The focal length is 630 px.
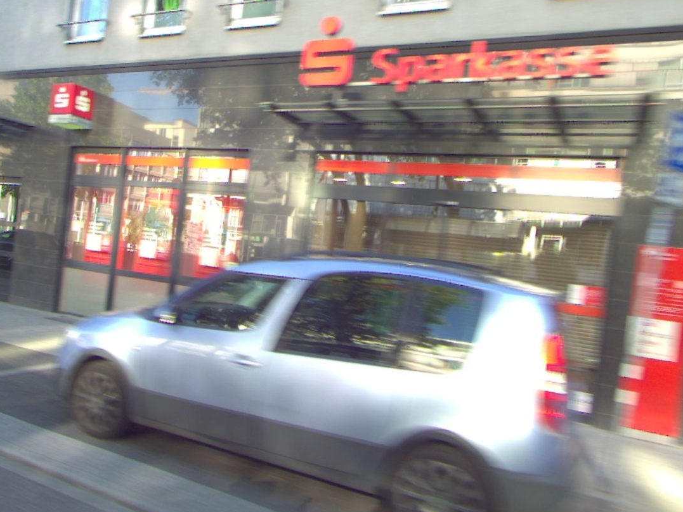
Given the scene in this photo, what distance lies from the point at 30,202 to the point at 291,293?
348 inches

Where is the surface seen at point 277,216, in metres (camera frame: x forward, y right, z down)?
(9.04, -0.94, -0.55)

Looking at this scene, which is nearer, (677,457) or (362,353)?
(362,353)

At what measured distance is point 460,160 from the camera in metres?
8.67

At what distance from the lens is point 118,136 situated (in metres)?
10.3

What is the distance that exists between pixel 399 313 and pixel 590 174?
4.64 metres

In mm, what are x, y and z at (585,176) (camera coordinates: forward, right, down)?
(7719, 2765, -878)

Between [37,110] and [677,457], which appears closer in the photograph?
[677,457]

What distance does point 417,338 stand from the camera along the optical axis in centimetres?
386

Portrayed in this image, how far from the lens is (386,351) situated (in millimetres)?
3889

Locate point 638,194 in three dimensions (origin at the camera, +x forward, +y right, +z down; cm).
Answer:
(742, 320, -64)

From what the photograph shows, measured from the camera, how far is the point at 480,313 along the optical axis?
3.76 meters

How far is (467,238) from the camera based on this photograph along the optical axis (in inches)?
574

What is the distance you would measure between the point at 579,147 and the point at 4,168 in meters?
9.89

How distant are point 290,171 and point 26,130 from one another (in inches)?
222

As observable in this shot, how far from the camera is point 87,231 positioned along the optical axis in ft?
37.7

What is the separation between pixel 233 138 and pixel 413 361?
6.40 metres

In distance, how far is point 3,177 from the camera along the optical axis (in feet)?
37.3

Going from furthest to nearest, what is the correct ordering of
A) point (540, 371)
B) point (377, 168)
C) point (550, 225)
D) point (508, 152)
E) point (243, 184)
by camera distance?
1. point (550, 225)
2. point (243, 184)
3. point (377, 168)
4. point (508, 152)
5. point (540, 371)

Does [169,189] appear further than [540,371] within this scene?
Yes

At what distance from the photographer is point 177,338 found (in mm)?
4359

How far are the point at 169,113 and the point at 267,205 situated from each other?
2.42 metres

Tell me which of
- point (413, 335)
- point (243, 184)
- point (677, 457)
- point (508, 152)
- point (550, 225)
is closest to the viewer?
point (413, 335)
